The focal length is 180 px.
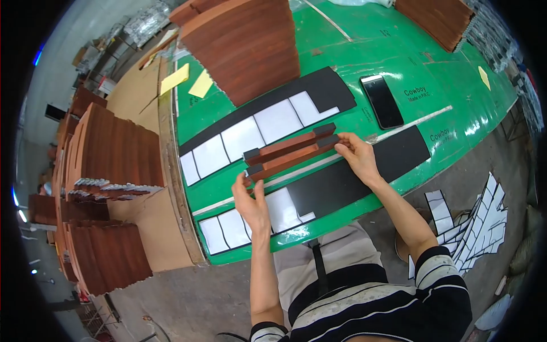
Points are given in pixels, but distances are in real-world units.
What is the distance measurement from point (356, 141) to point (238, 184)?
0.244 metres

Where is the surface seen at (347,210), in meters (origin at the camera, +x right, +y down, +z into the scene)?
(0.144, 0.085, 0.359)

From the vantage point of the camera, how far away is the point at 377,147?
14.62 inches

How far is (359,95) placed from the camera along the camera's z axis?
15.52 inches

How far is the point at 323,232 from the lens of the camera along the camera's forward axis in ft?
1.209

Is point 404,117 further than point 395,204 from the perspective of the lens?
Yes

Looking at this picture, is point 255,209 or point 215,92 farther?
point 215,92

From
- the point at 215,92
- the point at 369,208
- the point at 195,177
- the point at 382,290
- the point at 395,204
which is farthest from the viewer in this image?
the point at 215,92

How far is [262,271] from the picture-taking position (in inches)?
11.91

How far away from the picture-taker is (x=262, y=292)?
0.290 m

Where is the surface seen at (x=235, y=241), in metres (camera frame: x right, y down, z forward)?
(-0.114, 0.171, 0.395)

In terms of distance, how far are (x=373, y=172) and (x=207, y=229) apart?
0.411 metres

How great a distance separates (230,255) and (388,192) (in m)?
0.397

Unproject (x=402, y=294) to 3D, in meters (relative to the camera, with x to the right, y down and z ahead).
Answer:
(0.186, 0.188, 0.169)

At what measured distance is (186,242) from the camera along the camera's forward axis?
42.0cm

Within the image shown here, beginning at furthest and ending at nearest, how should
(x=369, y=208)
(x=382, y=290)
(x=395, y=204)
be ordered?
(x=369, y=208), (x=395, y=204), (x=382, y=290)

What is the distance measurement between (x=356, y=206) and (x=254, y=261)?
24.7 centimetres

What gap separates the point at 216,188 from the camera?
0.426 metres

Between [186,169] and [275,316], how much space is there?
42.9 cm

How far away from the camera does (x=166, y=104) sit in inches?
20.24

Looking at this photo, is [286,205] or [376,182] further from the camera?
[286,205]

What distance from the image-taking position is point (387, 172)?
1.175 feet

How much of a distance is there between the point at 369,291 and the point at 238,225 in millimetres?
321
